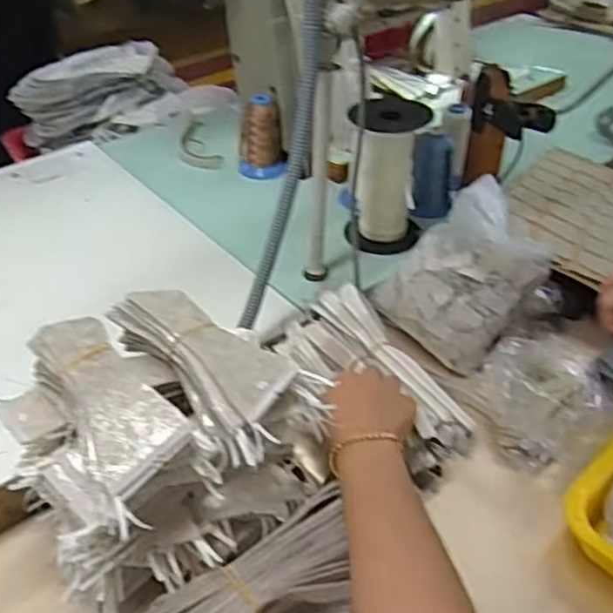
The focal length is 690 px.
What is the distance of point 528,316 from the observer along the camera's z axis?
0.74m

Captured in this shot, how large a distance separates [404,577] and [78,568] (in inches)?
8.25

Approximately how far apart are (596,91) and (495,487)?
2.356 ft

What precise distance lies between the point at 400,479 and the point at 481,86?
1.722 ft

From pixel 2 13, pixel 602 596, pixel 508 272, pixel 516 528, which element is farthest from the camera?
pixel 2 13

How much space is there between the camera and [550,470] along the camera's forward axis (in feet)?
2.06

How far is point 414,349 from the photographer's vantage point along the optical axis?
740 millimetres

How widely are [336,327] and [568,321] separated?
270 millimetres

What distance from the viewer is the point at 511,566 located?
56.8 cm

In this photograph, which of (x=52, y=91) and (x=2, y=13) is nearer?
(x=52, y=91)

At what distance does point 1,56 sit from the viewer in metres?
1.94

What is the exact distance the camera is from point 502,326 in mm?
722

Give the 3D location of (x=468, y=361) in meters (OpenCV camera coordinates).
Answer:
(0.164, 0.055, 0.703)

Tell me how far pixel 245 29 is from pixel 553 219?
1.596ft

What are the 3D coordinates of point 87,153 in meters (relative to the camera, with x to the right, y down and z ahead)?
(-0.336, -0.235, 1.036)

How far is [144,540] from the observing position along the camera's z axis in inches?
18.21

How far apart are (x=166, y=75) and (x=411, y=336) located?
3.358 ft

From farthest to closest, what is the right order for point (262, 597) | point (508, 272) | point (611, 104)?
1. point (611, 104)
2. point (508, 272)
3. point (262, 597)

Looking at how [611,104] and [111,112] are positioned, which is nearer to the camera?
[611,104]

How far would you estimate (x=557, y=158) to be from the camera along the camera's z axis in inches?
39.08

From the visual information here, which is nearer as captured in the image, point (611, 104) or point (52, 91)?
point (611, 104)

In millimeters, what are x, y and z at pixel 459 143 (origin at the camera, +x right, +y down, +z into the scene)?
(200, -214, 894)

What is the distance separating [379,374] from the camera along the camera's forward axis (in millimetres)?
634
